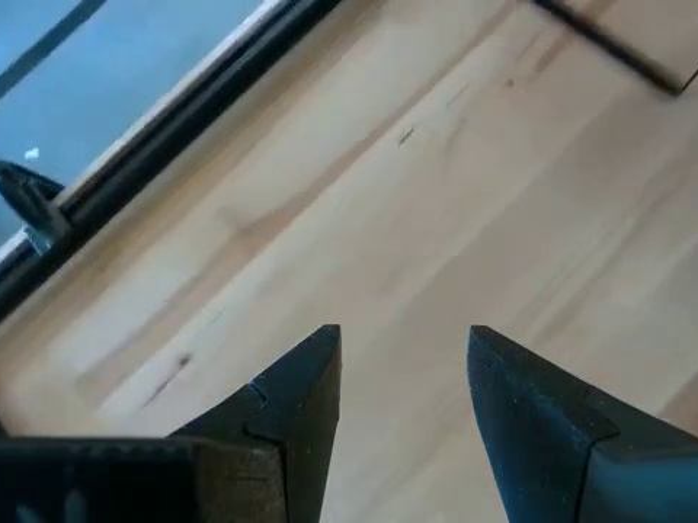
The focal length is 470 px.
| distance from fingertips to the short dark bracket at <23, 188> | 31.2 centimeters |
